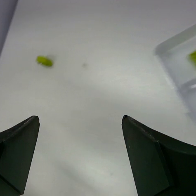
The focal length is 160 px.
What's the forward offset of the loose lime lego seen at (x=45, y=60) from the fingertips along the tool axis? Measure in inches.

~13.0 inches

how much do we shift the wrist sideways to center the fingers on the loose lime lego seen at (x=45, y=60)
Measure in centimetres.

11.0 centimetres to the left

